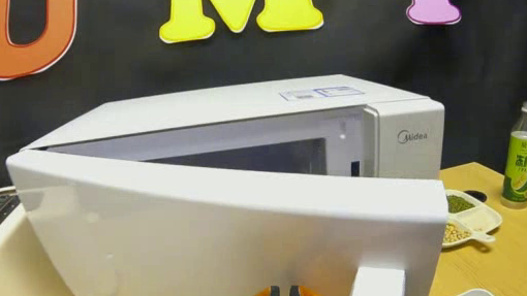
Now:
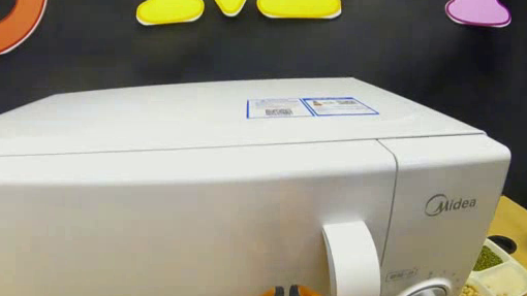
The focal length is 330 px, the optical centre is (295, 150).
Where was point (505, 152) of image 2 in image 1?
[438, 105]
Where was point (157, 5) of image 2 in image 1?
[176, 26]
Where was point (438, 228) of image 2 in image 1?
[407, 149]
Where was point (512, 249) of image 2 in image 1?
[483, 198]
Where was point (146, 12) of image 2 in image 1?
[167, 33]
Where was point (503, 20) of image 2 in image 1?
[455, 18]
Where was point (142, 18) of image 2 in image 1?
[164, 37]
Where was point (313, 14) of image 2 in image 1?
[302, 27]
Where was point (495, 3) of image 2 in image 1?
[447, 4]
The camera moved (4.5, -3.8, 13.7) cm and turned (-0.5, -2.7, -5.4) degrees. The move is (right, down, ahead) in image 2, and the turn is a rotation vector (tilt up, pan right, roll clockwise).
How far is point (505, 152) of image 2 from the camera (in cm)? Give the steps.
Same point in image 1: (438, 105)
Lens distortion: too large to triangulate
Estimated depth ≈ 14.3 cm
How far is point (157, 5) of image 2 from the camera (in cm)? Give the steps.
Same point in image 1: (176, 26)
Lens distortion: too large to triangulate
Estimated depth ≈ 49.0 cm
